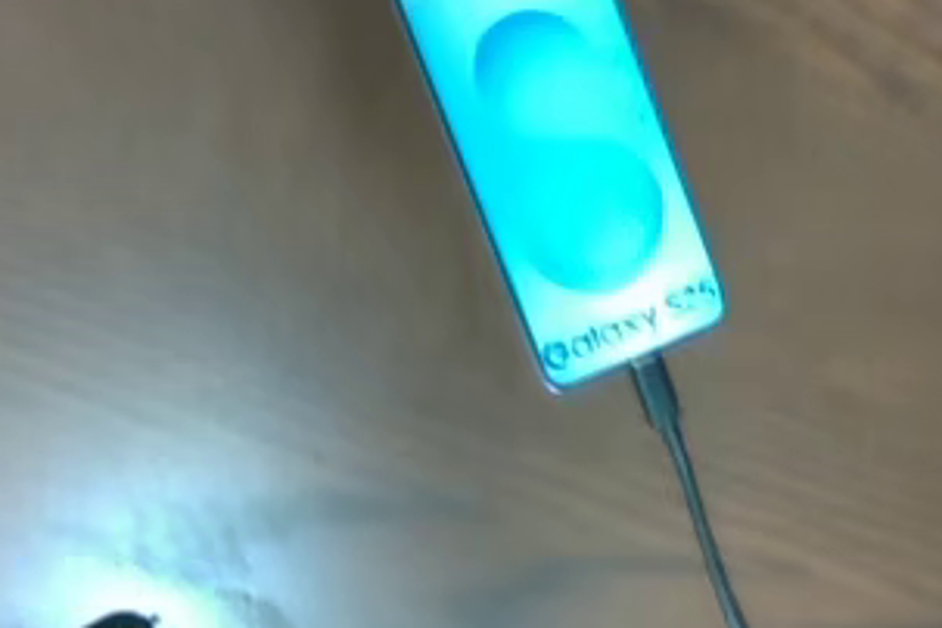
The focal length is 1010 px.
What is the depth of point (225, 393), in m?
0.312
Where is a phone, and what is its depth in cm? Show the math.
Location: (511, 10)
Edges: (468, 176), (655, 108)
Apparent span = √((655 − 468)² + (176 − 108)²) = 199 px
Actual span ≈ 6.6 cm
Depth = focal length × actual span ÷ apparent span = 1010 × 6.6 ÷ 199 = 33.5 cm
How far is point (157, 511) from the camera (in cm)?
30.9
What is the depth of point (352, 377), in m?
0.323
